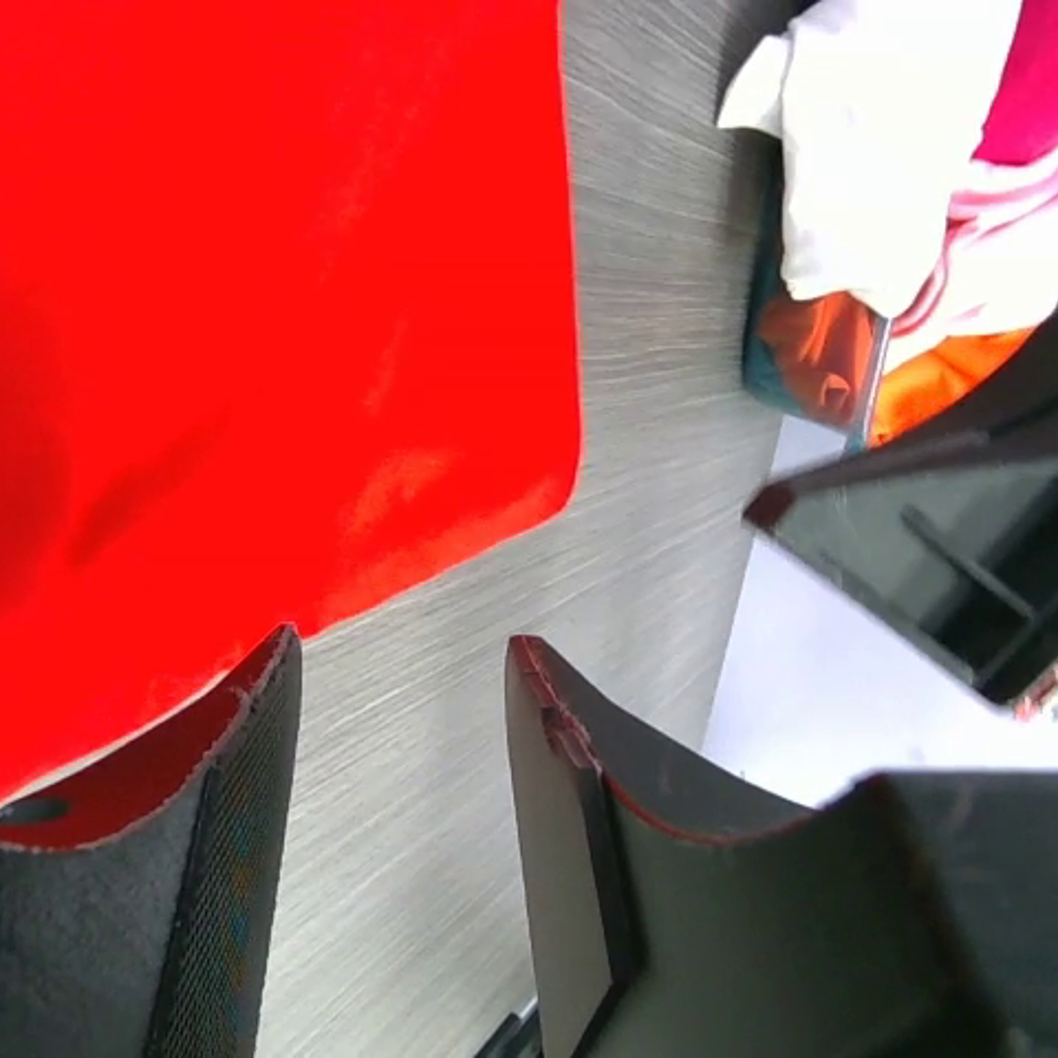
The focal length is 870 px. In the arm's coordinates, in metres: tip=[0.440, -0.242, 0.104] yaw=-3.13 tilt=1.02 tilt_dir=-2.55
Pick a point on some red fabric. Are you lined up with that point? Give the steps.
Red fabric: pixel (148, 320)
Spot straight below the gripper: (160, 549)
Gap right in the picture: about 0.006 m
Gap up in the picture: about 0.047 m
Picture right, in the arm's axes = (cos(yaw), sin(yaw)) = (cos(-3.13), sin(-3.13)) = (-1.000, -0.012)
Picture up, in the arm's axes = (-sin(yaw), cos(yaw)) = (0.012, -1.000)
Move = gap right * picture right + gap up * picture up = 0.006 * (-1.000, -0.012) + 0.047 * (0.012, -1.000) = (-0.005, -0.047) m
Goal = tip + move = (0.440, -0.242) + (-0.005, -0.047) = (0.435, -0.289) m
Distance to move = sqrt((-0.005)^2 + (-0.047)^2) = 0.047 m
Lined up (within 0.02 m)? 0.047 >= 0.02, so no
